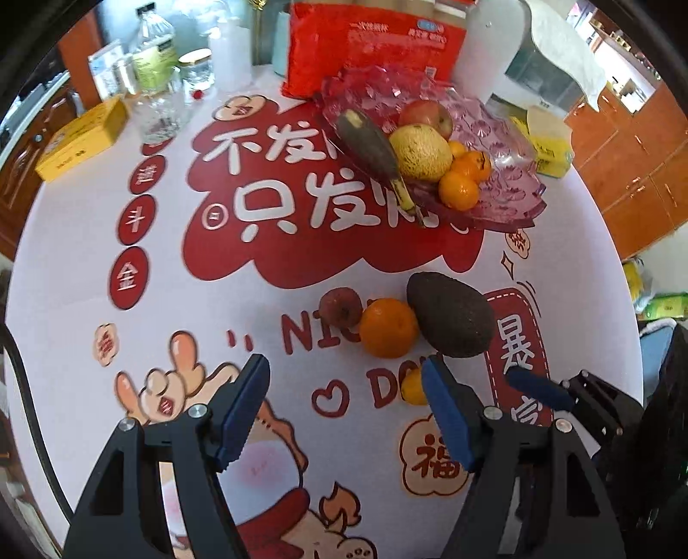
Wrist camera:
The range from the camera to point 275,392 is 0.19 m.
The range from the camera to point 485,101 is 0.31 m.
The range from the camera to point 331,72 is 0.26 m.
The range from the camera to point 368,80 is 0.26 m.
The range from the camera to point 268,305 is 0.21 m.
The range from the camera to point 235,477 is 0.16 m.
